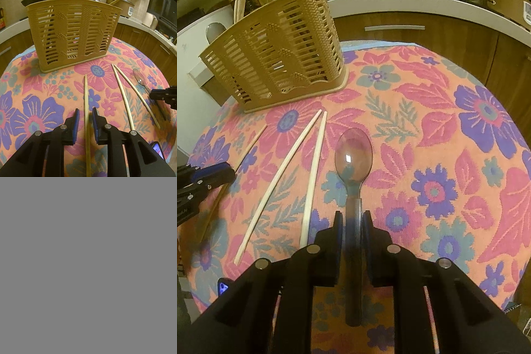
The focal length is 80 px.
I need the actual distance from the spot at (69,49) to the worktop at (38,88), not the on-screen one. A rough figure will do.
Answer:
10 cm.
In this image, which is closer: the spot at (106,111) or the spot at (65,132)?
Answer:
The spot at (65,132).
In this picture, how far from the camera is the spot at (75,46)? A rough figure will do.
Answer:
15 cm.
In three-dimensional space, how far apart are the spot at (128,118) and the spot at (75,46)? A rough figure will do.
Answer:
17 cm.
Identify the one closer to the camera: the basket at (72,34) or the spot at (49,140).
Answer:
The spot at (49,140).
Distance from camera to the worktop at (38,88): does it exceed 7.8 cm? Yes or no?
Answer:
Yes.
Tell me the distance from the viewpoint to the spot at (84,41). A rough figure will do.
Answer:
15 cm.
